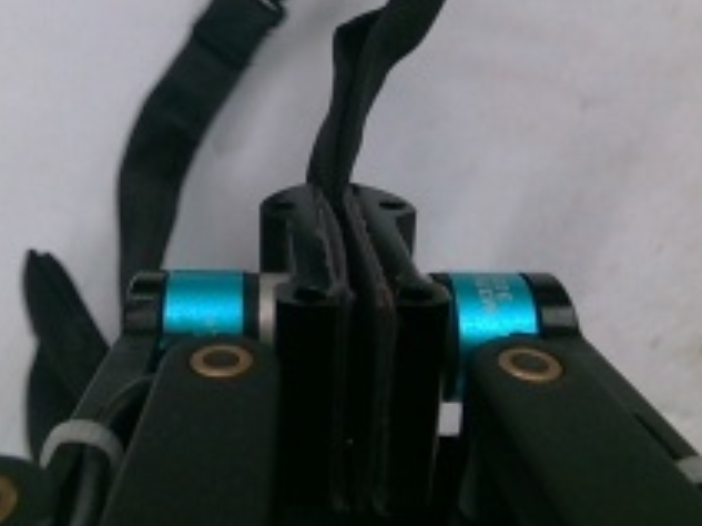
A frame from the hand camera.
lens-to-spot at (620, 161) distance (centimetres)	15.0
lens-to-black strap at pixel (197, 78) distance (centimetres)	15.9
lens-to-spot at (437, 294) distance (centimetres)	8.2
